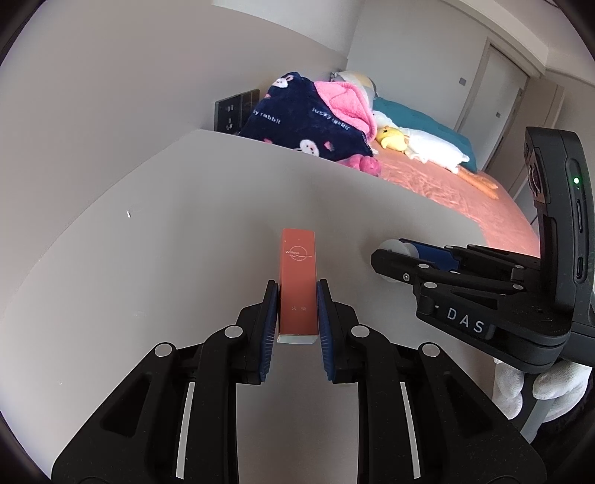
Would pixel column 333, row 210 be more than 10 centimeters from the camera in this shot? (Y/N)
Y.
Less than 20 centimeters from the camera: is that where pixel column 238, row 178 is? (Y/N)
N.
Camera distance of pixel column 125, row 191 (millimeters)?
Roughly 195 millimeters.
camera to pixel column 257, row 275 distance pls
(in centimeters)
Roughly 16 centimeters.
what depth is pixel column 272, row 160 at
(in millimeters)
Roughly 283 millimeters.
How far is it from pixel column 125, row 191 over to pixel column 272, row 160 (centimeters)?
Roughly 18 centimeters.
